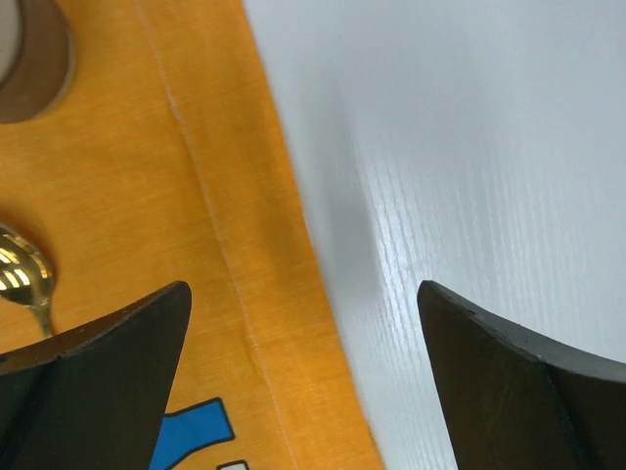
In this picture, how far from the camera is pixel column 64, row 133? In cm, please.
18.2

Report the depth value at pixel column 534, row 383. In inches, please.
2.9

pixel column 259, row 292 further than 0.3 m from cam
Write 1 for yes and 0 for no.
0

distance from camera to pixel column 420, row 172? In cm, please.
19.3

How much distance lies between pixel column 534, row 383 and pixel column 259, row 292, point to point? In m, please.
0.141

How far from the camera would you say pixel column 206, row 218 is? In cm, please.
19.0

